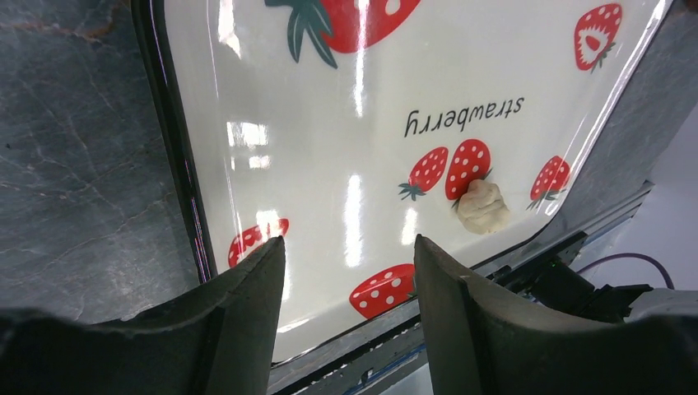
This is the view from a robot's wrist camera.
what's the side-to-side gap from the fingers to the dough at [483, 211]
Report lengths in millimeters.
97 millimeters to the right
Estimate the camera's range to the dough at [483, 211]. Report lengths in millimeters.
263 millimeters
